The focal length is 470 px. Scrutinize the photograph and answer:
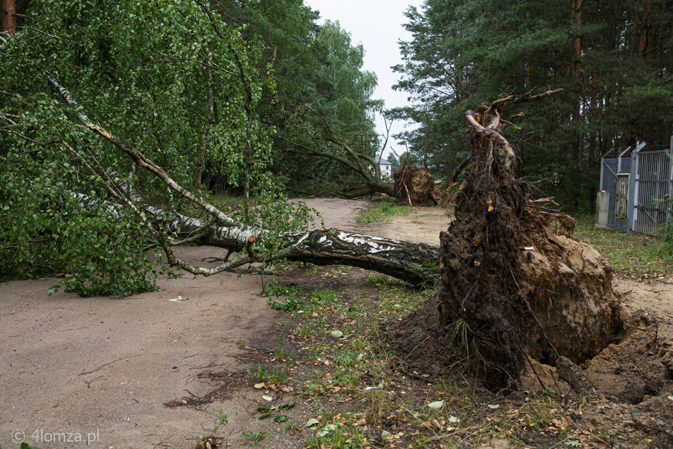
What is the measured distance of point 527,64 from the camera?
16.5 m

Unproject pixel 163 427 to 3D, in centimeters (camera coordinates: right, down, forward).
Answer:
(-99, 116, 269)

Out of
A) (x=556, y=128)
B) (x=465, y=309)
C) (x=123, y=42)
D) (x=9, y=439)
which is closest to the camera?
(x=9, y=439)

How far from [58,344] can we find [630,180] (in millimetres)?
12024

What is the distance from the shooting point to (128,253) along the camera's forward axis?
498 centimetres

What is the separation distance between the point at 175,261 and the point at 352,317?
2057mm

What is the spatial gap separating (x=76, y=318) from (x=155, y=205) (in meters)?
6.56

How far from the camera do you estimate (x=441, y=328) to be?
3580 mm

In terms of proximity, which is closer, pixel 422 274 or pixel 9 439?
pixel 9 439

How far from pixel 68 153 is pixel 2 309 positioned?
5.67 feet

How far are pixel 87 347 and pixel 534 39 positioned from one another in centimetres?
1444

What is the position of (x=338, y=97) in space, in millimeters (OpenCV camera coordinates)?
(129, -9700, 35938)

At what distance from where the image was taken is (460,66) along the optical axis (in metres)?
21.5

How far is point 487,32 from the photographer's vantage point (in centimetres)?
1716

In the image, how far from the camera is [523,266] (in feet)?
11.5

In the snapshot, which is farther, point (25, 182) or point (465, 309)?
point (25, 182)

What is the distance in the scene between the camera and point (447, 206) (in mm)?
18375

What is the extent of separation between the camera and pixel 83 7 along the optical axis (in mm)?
6461

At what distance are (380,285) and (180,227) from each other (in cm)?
318

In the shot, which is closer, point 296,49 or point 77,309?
point 77,309

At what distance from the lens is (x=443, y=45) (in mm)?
21953

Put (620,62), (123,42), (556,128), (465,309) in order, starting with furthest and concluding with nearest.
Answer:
1. (556,128)
2. (620,62)
3. (123,42)
4. (465,309)

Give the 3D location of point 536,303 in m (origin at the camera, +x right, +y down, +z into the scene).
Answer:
(1.55, 0.61, 3.62)
